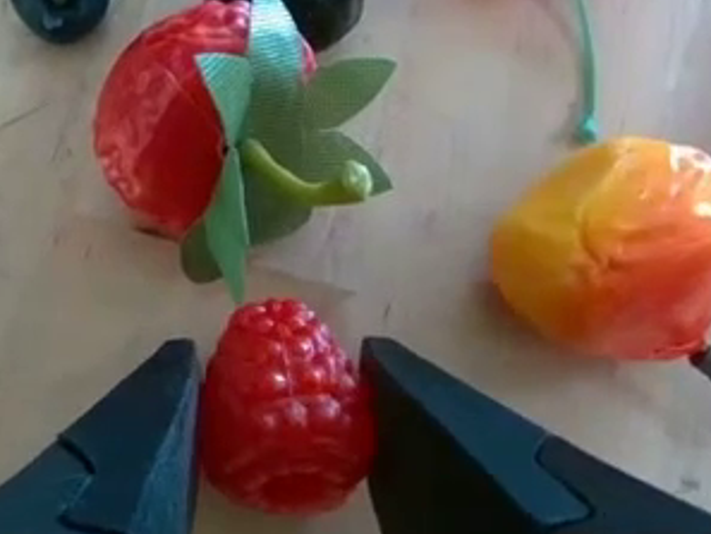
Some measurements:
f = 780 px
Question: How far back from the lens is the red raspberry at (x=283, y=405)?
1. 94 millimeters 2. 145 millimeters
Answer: 1

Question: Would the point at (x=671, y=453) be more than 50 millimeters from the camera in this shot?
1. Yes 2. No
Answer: 1

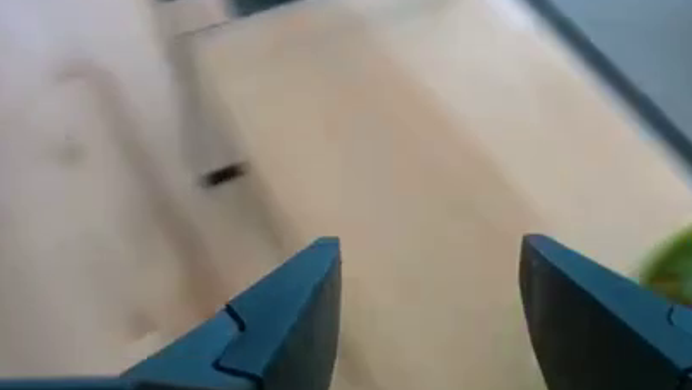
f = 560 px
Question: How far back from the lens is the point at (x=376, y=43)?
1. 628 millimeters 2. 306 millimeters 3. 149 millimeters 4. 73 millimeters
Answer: 2

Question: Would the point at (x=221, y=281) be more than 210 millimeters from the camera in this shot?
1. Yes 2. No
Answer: 1

